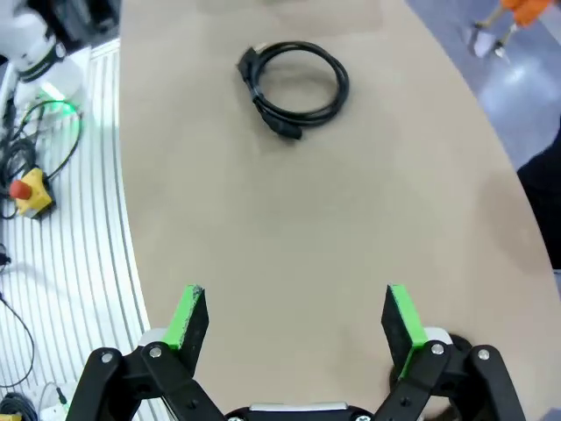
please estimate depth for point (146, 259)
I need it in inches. around 15.2 in
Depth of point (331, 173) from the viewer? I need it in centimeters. around 42.1 cm
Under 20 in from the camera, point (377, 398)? yes
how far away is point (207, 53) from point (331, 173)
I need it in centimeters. around 30.0 cm
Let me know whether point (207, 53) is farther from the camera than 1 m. no
